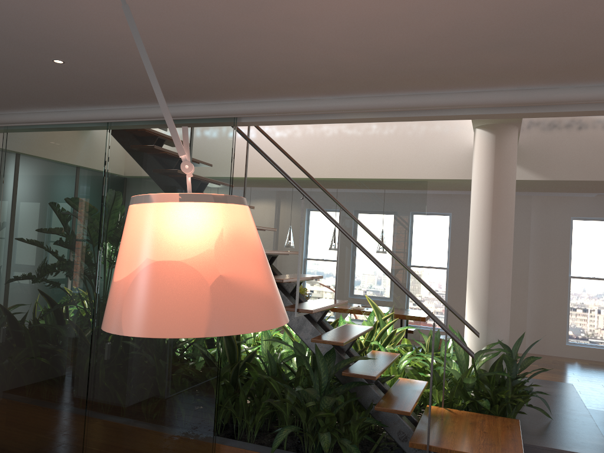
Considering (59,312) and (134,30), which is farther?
(59,312)

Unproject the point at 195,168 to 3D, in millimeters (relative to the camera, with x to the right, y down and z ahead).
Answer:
(-636, -344, 3126)

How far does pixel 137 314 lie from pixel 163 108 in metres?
0.41

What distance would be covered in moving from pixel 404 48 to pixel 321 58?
0.35 meters

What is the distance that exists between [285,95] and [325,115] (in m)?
0.27

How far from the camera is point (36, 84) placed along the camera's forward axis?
2.85m

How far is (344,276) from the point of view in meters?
5.32

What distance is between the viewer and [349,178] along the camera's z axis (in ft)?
17.1

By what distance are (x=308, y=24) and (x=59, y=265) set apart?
8.08 feet

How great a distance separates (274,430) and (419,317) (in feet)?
6.96

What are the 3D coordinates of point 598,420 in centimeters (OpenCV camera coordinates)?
(269, 175, 473)

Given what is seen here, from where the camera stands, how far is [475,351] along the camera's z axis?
3938mm

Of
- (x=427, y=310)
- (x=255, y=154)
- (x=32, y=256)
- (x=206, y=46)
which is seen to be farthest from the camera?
(x=255, y=154)

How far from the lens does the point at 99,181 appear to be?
11.1 ft

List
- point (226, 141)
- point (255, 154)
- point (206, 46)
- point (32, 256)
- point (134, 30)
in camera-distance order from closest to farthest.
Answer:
point (134, 30)
point (206, 46)
point (226, 141)
point (32, 256)
point (255, 154)

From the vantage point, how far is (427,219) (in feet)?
31.8

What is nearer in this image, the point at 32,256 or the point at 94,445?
the point at 94,445

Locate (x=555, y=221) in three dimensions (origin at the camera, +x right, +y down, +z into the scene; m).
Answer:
(4.28, -0.08, 8.83)

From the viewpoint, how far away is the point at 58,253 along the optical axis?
3.46 m

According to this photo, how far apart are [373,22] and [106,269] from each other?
2326mm

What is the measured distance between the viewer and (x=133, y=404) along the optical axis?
125 inches

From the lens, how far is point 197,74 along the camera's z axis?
250cm

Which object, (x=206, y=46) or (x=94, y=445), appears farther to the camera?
(x=94, y=445)
